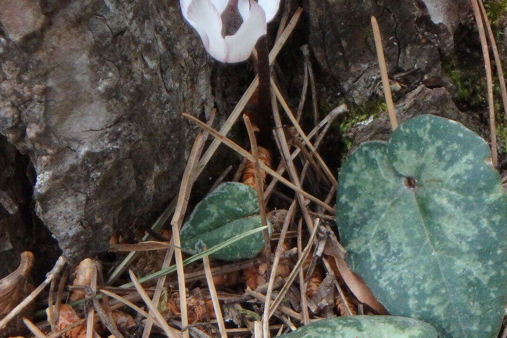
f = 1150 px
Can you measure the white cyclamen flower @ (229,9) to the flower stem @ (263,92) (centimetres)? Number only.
3.3
